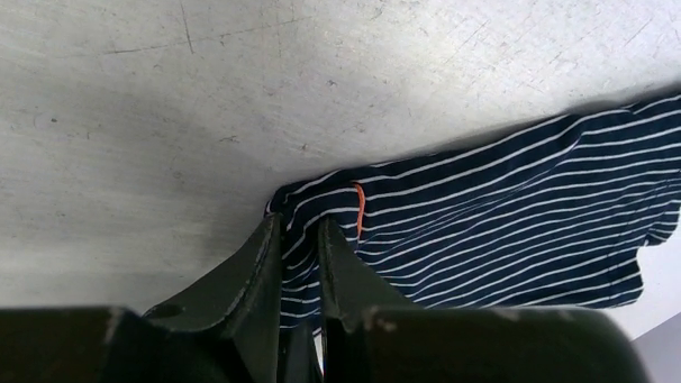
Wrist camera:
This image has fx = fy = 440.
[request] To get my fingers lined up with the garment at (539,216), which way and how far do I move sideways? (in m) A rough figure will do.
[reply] Looks like 0.11 m right.
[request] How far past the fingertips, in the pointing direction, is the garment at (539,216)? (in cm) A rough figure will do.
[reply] The garment at (539,216): 4 cm.
